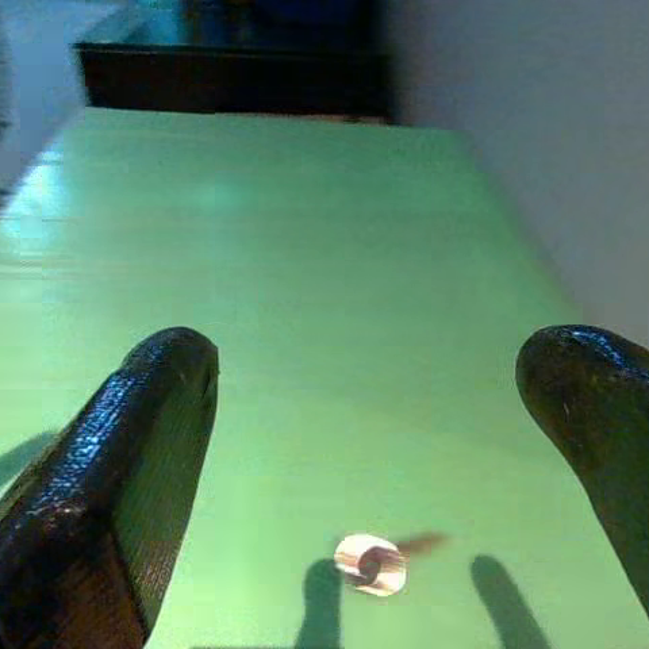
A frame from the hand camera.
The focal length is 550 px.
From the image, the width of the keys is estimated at 30 millimeters.
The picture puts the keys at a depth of 242 millimeters.
